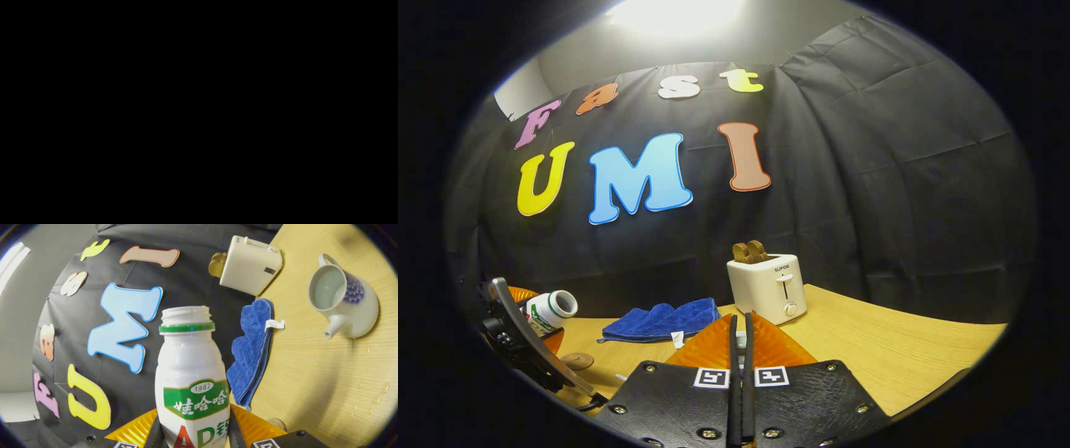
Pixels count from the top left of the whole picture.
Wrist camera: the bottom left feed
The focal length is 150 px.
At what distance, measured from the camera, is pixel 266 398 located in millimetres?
289

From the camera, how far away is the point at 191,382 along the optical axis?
8.3cm

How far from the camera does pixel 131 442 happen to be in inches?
2.48

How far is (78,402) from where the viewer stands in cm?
49.4

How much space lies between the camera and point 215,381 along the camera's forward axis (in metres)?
0.09

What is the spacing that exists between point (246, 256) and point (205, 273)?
271 mm

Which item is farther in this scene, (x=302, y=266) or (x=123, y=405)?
(x=123, y=405)

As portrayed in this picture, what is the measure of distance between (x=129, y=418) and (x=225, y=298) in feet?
2.42

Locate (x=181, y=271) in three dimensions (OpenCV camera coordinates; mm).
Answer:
(-78, -337, 607)

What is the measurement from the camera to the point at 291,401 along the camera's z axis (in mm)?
204

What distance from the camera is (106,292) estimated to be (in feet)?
1.90

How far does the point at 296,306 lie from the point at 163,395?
350 mm

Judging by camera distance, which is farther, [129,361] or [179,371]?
[129,361]

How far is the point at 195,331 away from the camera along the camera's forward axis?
0.09 meters

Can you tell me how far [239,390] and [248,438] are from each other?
33.8cm

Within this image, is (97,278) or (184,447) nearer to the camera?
(184,447)

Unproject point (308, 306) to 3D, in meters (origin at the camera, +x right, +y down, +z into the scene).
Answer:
(0.230, -0.075, 0.239)
